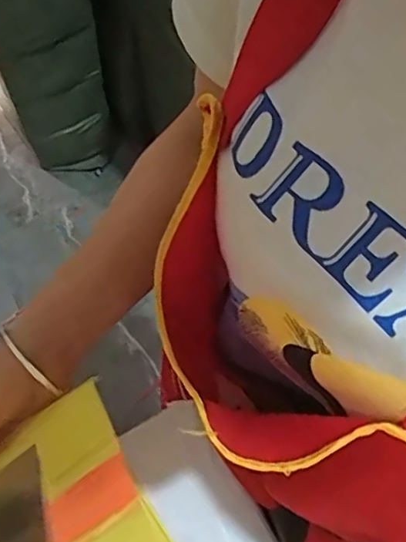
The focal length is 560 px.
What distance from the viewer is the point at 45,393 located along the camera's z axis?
356 millimetres

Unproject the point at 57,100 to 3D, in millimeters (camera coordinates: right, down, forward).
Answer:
(-381, -446, 1417)

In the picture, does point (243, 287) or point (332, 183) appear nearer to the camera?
point (332, 183)

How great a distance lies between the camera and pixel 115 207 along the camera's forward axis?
39.5 centimetres

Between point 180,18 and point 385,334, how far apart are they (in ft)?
0.74

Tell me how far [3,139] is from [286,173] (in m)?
1.67

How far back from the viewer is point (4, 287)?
150.9 cm

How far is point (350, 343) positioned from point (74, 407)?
20.5cm

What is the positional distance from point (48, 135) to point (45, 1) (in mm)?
439

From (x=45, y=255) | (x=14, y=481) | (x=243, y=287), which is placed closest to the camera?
(x=243, y=287)

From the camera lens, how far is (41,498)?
293mm

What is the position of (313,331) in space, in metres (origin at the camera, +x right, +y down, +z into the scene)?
(0.040, 0.021, 0.210)

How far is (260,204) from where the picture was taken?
20.7 cm

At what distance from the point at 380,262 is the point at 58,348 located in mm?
240

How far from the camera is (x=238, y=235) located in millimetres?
222

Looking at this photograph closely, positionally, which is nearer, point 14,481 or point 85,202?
point 14,481

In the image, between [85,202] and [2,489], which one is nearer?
[2,489]

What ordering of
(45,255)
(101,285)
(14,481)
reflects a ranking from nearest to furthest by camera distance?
(14,481) < (101,285) < (45,255)

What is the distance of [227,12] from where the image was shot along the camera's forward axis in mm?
274

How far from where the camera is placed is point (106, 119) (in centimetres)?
157.4

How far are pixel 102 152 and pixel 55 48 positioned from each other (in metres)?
0.41

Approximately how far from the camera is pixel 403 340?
0.18m

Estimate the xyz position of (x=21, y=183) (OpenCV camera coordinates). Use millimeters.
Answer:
(-546, -265, 1644)
